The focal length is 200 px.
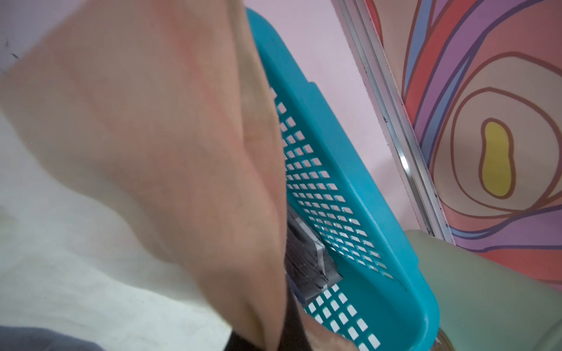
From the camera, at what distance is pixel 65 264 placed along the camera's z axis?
0.408 ft

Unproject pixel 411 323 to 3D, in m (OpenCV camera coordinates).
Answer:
(0.101, 0.101, 0.143)

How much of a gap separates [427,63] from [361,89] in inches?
3.43

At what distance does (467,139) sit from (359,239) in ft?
0.729

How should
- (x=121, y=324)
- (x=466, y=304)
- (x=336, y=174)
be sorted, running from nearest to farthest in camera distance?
(x=336, y=174) → (x=121, y=324) → (x=466, y=304)

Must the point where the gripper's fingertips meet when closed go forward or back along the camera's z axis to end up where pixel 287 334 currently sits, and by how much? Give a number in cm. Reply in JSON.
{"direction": "back", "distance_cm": 3.4}

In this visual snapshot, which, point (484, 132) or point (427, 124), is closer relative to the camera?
point (484, 132)

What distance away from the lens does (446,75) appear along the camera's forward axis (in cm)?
22.8

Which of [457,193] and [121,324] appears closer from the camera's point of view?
[121,324]

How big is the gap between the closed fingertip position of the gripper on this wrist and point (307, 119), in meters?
0.080

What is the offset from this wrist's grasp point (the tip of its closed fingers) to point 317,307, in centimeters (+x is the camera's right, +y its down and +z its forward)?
(4.2, 7.0, 9.7)

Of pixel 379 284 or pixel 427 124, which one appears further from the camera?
pixel 427 124

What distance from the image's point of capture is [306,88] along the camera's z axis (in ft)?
0.345

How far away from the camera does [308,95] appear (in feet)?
0.343

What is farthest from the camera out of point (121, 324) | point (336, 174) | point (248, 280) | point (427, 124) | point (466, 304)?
point (427, 124)

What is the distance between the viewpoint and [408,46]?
249 millimetres

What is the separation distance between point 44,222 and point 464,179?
430mm

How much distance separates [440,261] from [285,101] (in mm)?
226

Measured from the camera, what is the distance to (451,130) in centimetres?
25.4

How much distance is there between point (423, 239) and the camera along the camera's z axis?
24.0 centimetres

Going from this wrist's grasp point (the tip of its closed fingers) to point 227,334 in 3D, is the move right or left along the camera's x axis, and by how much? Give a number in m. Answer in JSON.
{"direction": "left", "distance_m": 0.041}

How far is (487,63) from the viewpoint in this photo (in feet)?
0.628

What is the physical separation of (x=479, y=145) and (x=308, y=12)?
0.815ft

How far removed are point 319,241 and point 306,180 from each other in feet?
0.243

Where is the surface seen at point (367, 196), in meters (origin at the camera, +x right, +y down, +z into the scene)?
(0.055, 0.011, 0.115)

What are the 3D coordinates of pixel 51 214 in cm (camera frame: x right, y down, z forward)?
(-13.3, 2.2, 11.8)

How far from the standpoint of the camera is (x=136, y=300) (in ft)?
0.454
